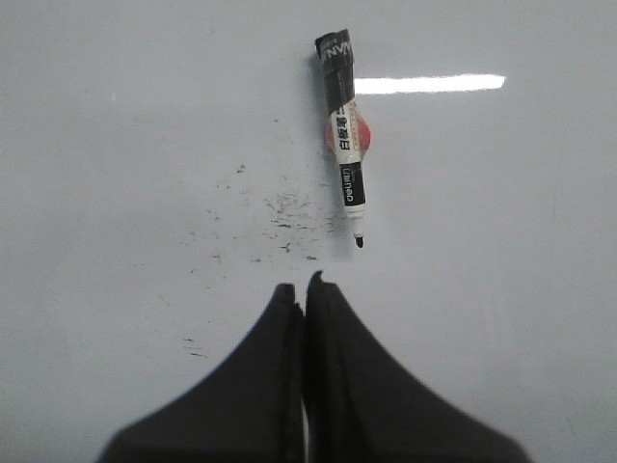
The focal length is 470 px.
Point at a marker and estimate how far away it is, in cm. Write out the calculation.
Position in the image: (333, 45)
Endpoints: (331, 32), (363, 217)
Apparent span = sqrt((363 - 331)**2 + (217 - 32)**2) = 188 px
Real span ~ 11.5 cm
Distance from the camera = focal length * real span / apparent span = 470 * 11.5 / 188 = 28.8 cm
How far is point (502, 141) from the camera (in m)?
0.33
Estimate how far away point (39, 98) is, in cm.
31.4
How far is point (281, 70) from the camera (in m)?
0.31
